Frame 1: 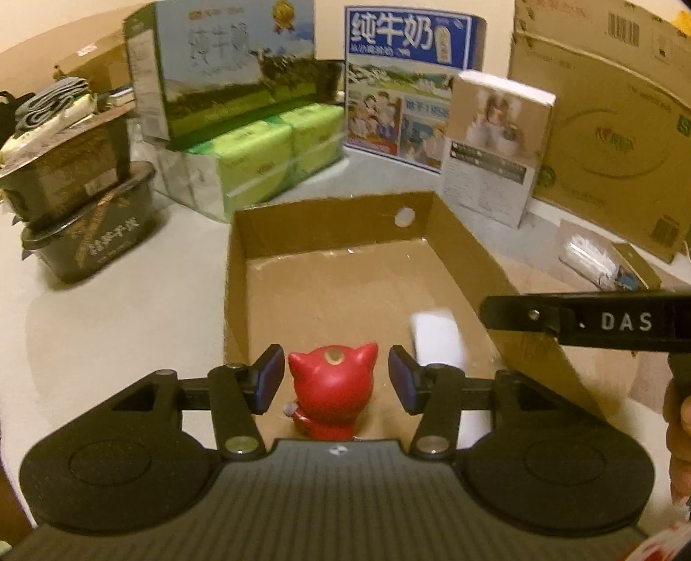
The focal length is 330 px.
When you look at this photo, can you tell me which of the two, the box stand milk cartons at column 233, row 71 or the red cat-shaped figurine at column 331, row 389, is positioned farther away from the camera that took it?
box stand milk cartons
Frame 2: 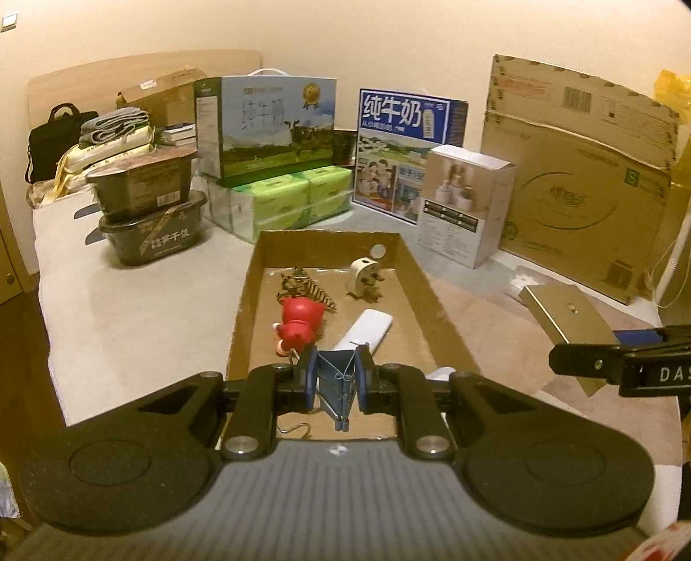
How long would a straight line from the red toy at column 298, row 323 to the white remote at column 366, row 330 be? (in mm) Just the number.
82
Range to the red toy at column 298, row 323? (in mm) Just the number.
344
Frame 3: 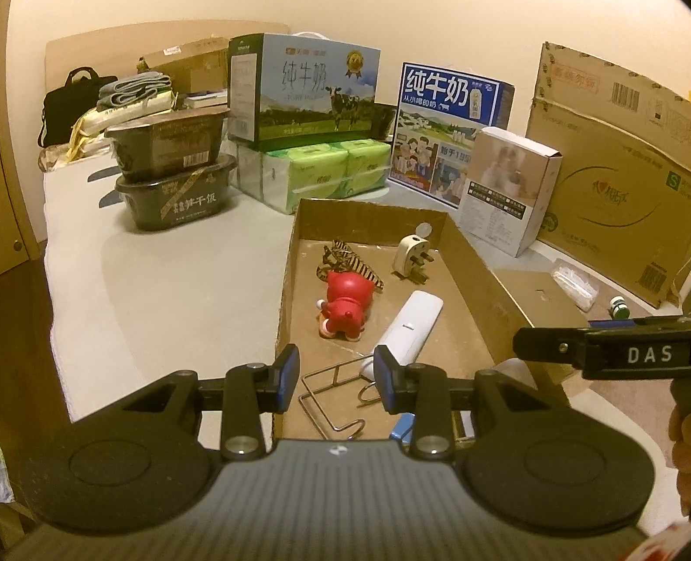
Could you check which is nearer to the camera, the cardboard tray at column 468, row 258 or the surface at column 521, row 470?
surface at column 521, row 470
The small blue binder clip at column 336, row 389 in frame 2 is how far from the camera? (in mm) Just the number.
128
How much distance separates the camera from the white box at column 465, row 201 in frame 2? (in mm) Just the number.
505
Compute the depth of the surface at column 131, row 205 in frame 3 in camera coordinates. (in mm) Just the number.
405
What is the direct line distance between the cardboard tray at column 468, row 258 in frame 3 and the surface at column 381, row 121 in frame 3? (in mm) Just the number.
448
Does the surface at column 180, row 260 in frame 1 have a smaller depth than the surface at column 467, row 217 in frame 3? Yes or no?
Yes.
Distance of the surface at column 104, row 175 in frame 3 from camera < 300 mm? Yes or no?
No.
